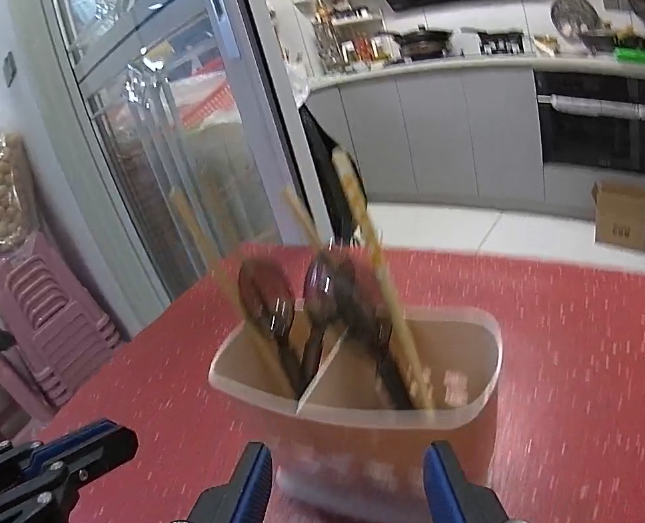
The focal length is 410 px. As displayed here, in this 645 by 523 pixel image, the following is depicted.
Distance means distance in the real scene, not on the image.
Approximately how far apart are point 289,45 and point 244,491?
258.0 cm

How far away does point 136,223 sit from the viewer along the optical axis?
1.113 metres

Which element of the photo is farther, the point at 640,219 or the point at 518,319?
the point at 640,219

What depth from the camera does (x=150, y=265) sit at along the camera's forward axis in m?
1.163

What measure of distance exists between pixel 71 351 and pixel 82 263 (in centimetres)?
33.7

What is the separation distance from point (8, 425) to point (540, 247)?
7.560ft

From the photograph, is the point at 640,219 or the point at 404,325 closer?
the point at 404,325

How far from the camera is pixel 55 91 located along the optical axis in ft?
3.020

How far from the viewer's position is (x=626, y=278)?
0.395m

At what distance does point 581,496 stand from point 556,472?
0.027 m

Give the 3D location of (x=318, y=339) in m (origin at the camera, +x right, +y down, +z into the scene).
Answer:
(-0.002, 0.047, 0.248)

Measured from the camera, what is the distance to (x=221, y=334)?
51.1cm

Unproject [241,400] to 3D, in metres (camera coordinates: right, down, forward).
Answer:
(-0.043, 0.072, 0.203)

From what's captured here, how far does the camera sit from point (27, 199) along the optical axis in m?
1.204

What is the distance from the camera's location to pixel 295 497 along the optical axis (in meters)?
0.267

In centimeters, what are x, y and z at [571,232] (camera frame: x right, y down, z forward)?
(108.6, -18.0, 158.1)

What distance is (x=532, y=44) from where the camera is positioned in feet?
5.417

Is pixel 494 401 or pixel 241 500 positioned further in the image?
pixel 494 401

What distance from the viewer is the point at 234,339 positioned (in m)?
0.249

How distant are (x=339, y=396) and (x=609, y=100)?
5.844ft

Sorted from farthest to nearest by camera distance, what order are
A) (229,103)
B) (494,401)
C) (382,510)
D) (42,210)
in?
(42,210)
(229,103)
(382,510)
(494,401)

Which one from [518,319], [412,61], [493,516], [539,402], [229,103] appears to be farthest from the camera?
[412,61]

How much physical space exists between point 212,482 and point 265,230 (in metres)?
0.684
